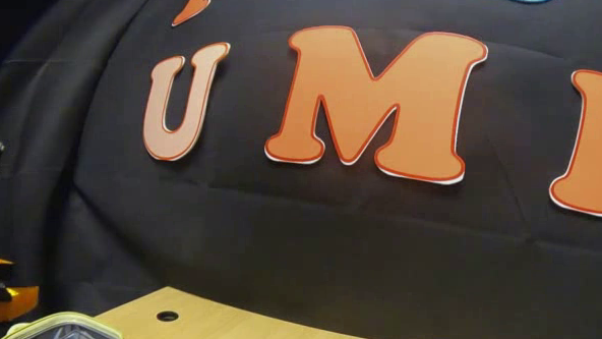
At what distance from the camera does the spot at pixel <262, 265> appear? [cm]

Maybe 65.8 centimetres.

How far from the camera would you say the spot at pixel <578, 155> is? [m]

Looks like 0.413 metres.

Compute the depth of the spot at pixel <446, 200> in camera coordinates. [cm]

50.5 centimetres or so.

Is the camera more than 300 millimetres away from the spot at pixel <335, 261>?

Yes.

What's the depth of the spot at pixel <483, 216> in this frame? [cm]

It's 47.9 centimetres away.

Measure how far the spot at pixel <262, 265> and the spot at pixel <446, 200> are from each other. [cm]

About 39.7 centimetres.

